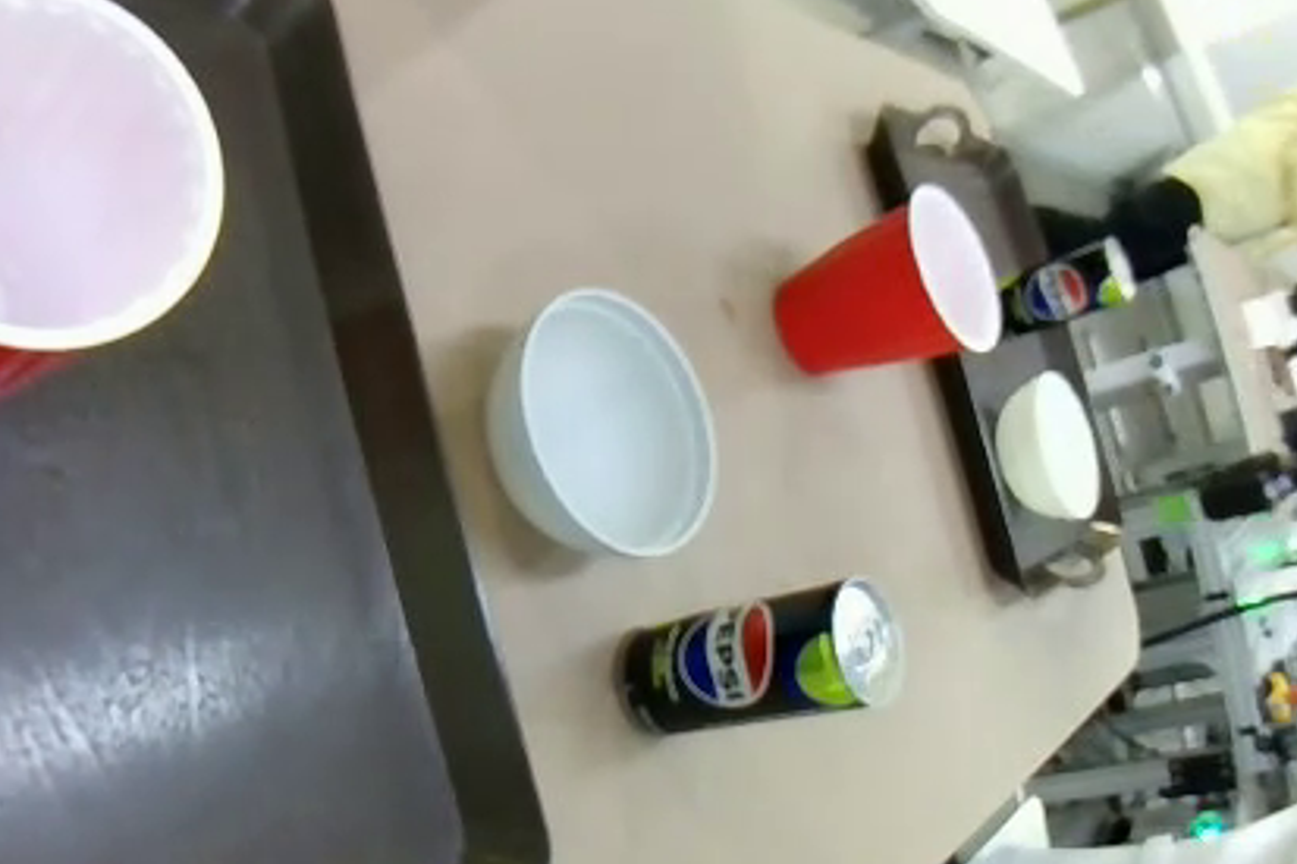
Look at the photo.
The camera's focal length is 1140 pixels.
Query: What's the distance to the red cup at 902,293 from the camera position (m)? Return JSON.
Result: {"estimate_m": 0.587}
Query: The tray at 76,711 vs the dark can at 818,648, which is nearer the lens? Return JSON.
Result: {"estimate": "tray"}
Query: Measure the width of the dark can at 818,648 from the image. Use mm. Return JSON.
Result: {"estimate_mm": 46}
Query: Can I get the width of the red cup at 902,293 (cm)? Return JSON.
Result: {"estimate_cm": 8.1}
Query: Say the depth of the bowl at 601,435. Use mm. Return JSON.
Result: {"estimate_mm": 494}
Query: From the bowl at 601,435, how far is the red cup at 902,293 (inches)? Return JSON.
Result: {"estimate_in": 8.2}
